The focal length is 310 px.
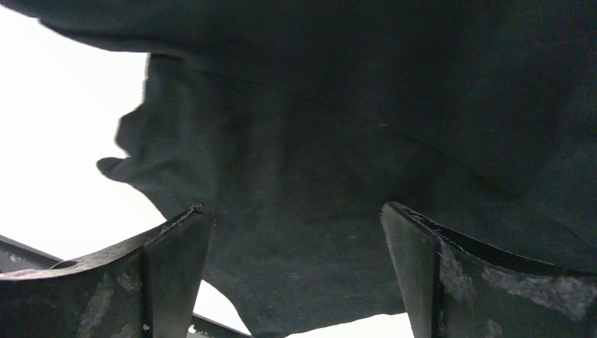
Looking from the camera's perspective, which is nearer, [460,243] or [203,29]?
[460,243]

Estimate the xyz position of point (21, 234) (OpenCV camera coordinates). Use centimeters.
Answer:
(-25.3, 5.6, 27.3)

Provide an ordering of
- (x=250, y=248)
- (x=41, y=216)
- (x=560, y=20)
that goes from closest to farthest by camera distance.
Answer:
(x=560, y=20) → (x=250, y=248) → (x=41, y=216)

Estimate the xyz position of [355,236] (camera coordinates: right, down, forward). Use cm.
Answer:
(3.0, 3.7, 17.2)

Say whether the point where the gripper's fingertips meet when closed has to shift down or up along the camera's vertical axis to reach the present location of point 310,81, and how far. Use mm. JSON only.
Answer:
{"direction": "up", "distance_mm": 60}

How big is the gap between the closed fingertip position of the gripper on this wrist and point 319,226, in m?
0.031

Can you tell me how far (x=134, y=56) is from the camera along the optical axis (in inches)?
6.25

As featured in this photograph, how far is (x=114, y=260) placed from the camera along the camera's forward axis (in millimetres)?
79

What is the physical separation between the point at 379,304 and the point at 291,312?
66 millimetres

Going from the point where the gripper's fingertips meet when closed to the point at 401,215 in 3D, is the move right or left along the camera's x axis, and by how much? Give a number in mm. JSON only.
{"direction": "right", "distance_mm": 43}

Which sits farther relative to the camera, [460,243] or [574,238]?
[574,238]

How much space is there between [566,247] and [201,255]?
16.4 cm

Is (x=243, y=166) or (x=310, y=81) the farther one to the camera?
(x=243, y=166)

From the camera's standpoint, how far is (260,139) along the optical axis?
15.9 cm

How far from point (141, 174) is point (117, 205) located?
49 millimetres

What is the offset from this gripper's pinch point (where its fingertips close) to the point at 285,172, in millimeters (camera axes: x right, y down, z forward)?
(-8, -18, 15)

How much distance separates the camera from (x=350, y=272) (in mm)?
187

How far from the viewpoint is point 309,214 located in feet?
0.566

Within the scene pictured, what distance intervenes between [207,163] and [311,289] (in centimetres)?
10.8

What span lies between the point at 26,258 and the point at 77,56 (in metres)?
0.226

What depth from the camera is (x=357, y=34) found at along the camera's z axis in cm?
12.4

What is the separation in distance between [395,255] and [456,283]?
0.054m

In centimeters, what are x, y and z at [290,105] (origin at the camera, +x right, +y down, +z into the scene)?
(-0.5, -3.2, 14.6)

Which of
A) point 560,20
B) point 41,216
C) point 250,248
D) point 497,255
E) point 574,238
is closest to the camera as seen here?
point 497,255

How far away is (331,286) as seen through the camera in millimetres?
197

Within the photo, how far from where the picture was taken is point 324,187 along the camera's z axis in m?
0.163

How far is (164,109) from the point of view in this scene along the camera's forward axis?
0.166 m
